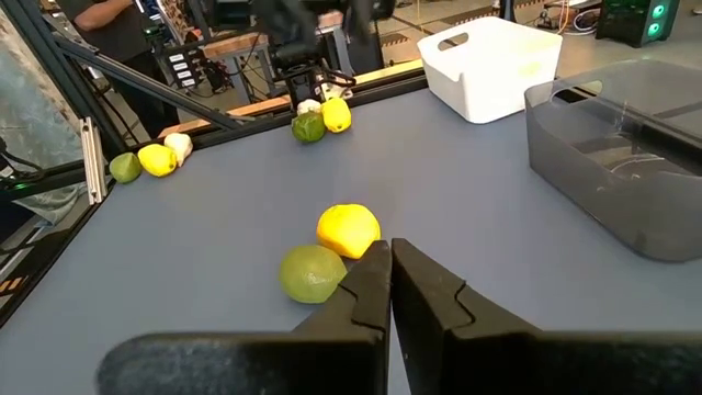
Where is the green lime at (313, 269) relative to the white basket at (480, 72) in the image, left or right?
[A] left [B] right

[A]

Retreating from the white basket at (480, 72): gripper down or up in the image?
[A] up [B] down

[B]

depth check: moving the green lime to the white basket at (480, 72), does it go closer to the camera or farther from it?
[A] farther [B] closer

[A]

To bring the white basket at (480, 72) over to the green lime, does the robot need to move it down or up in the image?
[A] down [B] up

[A]

